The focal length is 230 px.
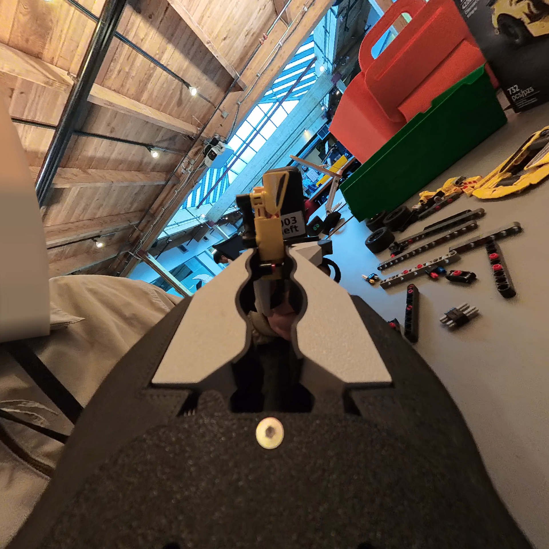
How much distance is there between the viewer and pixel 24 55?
2.014 meters

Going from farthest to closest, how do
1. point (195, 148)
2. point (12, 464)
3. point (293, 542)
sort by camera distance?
point (195, 148)
point (12, 464)
point (293, 542)

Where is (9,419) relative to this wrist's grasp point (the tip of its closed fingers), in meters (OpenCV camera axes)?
(-0.253, 0.153, 0.068)

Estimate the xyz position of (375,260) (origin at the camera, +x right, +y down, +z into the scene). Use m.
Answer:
(0.164, -0.023, 0.373)

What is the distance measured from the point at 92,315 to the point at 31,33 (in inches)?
128.08

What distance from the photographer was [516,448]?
108 millimetres

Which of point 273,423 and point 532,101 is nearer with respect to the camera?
point 273,423

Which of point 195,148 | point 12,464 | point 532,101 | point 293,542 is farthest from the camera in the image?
point 195,148

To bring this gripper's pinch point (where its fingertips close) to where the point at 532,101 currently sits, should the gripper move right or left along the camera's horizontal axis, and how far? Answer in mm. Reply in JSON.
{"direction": "right", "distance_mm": 398}

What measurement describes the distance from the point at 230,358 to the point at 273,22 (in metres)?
5.942

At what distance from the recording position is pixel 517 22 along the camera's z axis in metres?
0.306

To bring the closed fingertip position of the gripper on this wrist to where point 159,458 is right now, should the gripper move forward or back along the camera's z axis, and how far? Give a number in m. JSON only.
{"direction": "back", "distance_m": 0.106}

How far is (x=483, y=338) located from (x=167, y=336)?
0.645 feet

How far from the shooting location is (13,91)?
2.149 m

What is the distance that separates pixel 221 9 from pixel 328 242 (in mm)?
4670

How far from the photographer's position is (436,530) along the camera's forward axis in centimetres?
3.8

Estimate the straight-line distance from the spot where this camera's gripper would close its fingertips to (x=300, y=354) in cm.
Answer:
9.1

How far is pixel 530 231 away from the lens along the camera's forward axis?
194 millimetres

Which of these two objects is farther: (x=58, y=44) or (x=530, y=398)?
(x=58, y=44)

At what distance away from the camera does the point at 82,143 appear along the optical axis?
3.125 metres

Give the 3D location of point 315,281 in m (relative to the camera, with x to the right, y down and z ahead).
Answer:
(0.018, 0.003, 0.103)

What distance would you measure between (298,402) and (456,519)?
0.228m

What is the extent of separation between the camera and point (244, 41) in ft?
12.693

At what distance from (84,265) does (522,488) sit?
19.417 feet

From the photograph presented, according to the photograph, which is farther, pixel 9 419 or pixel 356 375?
pixel 9 419

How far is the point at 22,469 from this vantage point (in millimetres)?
214

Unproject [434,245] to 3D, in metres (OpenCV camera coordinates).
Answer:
(0.194, -0.035, 0.280)
